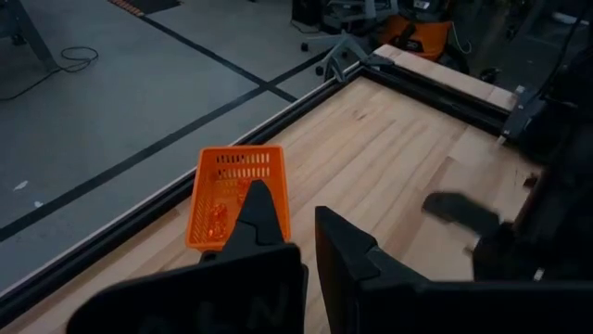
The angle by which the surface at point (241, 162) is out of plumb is 9°.
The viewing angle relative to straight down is 43°.
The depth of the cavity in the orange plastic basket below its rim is 0.055 m.
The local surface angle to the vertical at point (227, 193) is 82°.
